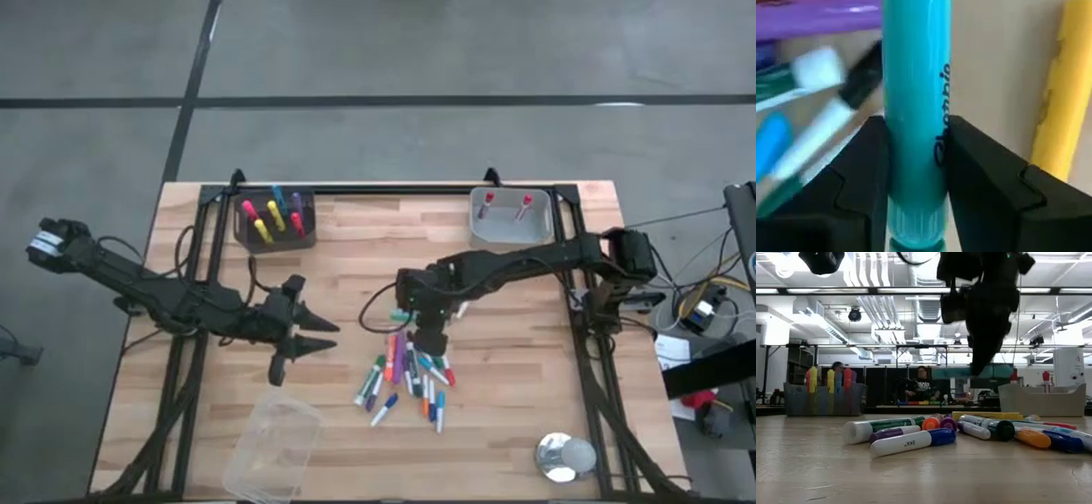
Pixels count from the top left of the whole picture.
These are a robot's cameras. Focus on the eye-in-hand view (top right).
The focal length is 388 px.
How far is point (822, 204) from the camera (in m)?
0.060
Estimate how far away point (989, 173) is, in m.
0.072
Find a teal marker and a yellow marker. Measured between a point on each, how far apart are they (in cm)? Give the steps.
Teal marker: at (915, 1), depth ≈ 9.0 cm
Yellow marker: at (1068, 86), depth ≈ 16.1 cm
Offset in the image plane ≈ 7.3 cm
Depth offset = 16.1 − 9.0 = 7.1 cm
Straight-line distance = √(offset in the image plane² + depth offset²) = √(7.3² + 7.1²) = 10.2 cm
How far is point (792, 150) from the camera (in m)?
0.180
